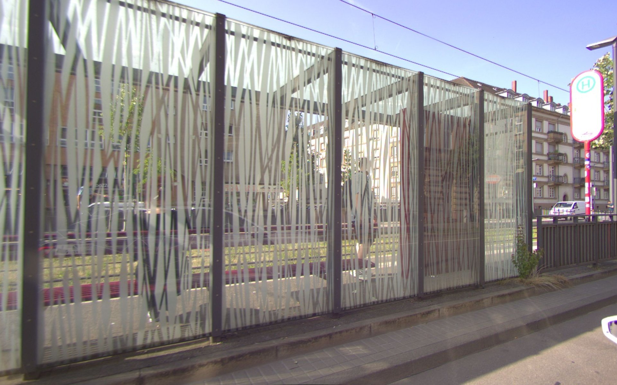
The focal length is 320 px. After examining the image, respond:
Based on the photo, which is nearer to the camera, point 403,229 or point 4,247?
point 403,229

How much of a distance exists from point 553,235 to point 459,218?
203cm

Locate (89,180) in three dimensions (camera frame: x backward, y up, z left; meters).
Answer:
(-2.27, 0.10, 1.59)

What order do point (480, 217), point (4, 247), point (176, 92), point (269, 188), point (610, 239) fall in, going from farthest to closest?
point (4, 247) > point (610, 239) > point (480, 217) > point (269, 188) > point (176, 92)

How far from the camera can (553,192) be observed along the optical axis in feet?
163

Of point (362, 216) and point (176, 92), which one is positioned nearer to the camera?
point (176, 92)

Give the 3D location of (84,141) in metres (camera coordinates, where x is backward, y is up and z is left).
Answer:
(-2.20, 0.36, 1.57)

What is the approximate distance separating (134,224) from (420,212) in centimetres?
326

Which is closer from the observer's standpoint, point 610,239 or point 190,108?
point 190,108

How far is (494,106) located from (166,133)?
448 cm

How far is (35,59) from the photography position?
6.90ft

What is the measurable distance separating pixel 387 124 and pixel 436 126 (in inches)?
37.6

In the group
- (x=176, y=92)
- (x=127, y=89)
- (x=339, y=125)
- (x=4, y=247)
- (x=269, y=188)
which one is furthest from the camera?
(x=4, y=247)

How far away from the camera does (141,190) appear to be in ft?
8.35

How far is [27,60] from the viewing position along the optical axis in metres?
2.05

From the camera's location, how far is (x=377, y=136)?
3545 mm

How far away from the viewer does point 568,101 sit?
6217 millimetres

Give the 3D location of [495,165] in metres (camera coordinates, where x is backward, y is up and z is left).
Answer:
(-4.60, 0.41, -2.69)

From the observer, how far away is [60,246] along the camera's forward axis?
9050 mm

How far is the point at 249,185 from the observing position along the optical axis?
2.82m

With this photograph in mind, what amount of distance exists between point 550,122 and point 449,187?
59.1 m

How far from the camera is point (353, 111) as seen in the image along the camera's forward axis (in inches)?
126

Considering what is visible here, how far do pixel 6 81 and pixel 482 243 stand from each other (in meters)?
5.04
